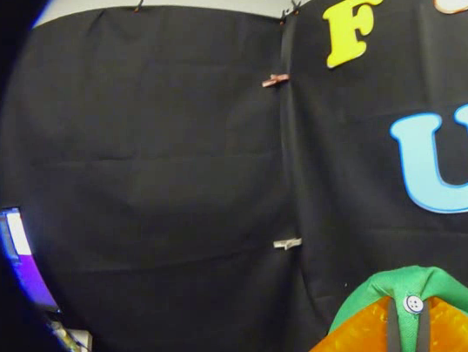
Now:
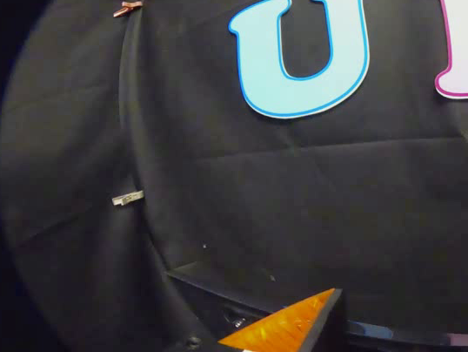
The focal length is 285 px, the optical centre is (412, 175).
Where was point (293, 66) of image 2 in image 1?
[446, 175]
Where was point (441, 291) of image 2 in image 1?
out of view
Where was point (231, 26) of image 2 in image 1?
[392, 132]
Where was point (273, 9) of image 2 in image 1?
[427, 124]
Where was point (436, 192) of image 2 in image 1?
out of view
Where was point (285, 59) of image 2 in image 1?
[440, 169]
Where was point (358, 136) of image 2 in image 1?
out of view
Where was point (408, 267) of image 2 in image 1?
out of view
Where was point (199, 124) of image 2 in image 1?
[365, 202]
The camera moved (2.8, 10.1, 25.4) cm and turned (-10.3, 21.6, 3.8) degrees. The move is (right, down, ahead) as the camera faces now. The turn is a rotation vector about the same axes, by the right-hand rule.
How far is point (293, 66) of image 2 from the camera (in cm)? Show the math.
Same point in image 1: (446, 175)
Lens distortion: too large to triangulate
Estimated depth ≈ 45.7 cm
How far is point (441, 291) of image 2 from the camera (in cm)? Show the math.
Same point in image 1: out of view, so can't triangulate
Estimated depth ≈ 54.2 cm
